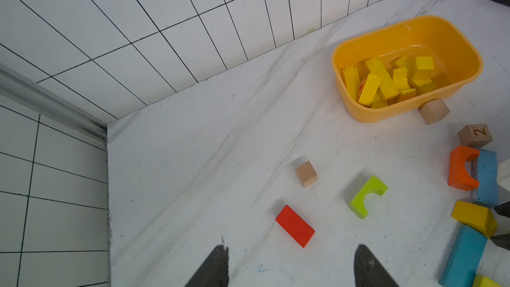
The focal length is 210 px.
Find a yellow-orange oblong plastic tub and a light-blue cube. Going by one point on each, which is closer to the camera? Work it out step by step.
Yellow-orange oblong plastic tub: at (426, 34), depth: about 45.1 cm
Light-blue cube: at (456, 278), depth: about 29.3 cm
Depths: 29.3 < 45.1
Answer: light-blue cube
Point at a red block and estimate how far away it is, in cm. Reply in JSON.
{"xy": [290, 221], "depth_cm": 33.4}
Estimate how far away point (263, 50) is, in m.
0.543
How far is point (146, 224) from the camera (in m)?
0.388
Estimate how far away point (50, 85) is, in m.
0.411
